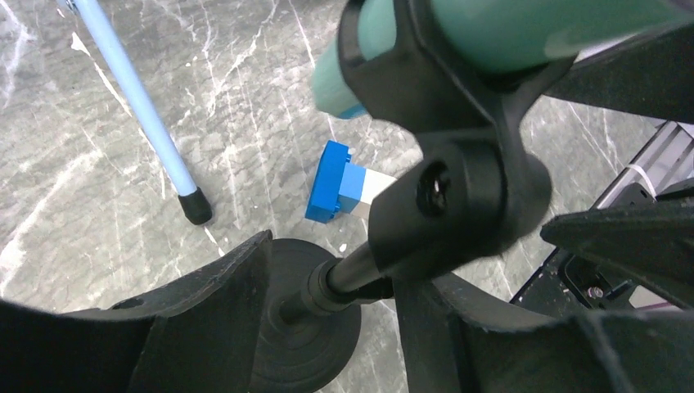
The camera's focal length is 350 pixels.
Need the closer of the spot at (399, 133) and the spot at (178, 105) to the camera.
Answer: spot at (178, 105)
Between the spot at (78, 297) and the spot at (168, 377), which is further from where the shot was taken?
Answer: spot at (78, 297)
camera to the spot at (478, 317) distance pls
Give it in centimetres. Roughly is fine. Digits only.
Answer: 7
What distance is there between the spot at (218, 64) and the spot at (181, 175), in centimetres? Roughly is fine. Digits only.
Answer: 15
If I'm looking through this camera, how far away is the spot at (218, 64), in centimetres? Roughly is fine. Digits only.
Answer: 34
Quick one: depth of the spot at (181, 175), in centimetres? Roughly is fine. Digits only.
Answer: 25
